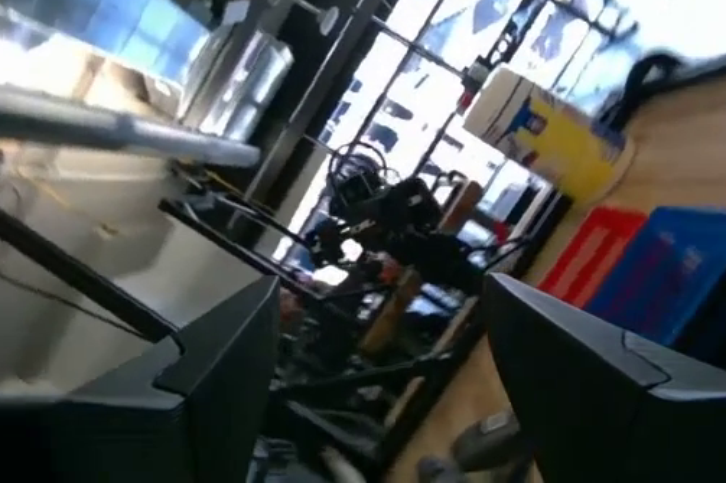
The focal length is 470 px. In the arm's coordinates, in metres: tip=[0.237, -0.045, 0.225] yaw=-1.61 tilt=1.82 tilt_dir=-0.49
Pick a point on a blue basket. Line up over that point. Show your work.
Blue basket: at (690, 240)
Spot straight below the gripper: right of the image
Error right in the image ≈ 0.174 m (measured in the arm's xy plane; from this camera angle, the point appears left of the landing spot)
Error up in the image ≈ 0.265 m
Image right, in the arm's axes = (cos(yaw), sin(yaw)) = (cos(-1.61), sin(-1.61)) = (-0.039, -0.999)
Image up, in the arm's axes = (-sin(yaw), cos(yaw)) = (0.999, -0.039)
Move = error right × image right + error up × image up = 0.174 × (-0.039, -0.999) + 0.265 × (0.999, -0.039) = (0.258, -0.184) m
Target = tip + move = (0.237, -0.045) + (0.258, -0.184) = (0.495, -0.229) m
Length of the move = √(0.258² + (-0.184)²) = 0.317 m
Lined up before moving (within 0.02 m)? 0.317 ≥ 0.02, so no
